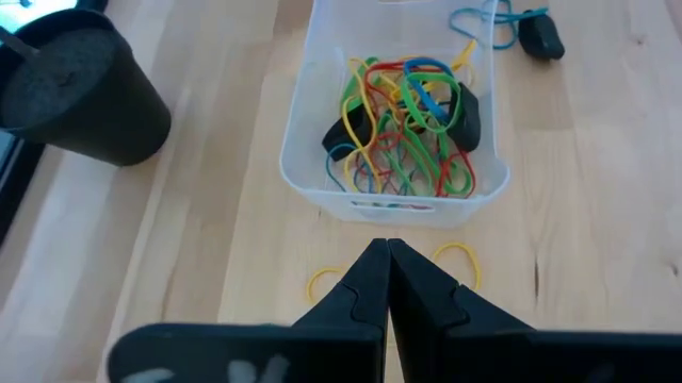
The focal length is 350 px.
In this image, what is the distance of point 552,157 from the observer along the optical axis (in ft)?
0.896

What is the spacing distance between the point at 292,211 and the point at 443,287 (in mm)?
233

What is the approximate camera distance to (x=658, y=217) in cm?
24.4

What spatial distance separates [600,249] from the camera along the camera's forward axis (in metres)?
0.243

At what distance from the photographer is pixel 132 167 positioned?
343mm

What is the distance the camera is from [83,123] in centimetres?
26.6

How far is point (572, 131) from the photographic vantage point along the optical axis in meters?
0.278

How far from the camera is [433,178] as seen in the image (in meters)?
0.273

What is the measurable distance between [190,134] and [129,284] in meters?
0.150

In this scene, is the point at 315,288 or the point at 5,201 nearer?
the point at 315,288

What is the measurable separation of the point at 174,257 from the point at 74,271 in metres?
0.099

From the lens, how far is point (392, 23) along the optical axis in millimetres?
354

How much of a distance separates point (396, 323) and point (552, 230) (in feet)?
0.708

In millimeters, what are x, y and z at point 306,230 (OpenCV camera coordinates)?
(-31, 29, 287)

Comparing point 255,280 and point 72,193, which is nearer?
point 255,280

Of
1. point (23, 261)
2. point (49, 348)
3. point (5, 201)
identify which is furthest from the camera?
point (5, 201)

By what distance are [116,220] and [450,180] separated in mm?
304

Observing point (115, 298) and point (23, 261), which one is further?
point (23, 261)

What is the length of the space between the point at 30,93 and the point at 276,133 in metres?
0.202

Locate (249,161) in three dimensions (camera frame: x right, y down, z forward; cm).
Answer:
(-8.8, -3.2, 32.2)

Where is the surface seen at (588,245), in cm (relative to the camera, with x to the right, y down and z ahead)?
(17.5, 3.6, 24.5)

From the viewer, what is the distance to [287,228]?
0.291m

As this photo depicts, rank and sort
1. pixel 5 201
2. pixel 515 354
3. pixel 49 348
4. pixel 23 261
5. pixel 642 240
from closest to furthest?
pixel 515 354 < pixel 642 240 < pixel 49 348 < pixel 23 261 < pixel 5 201
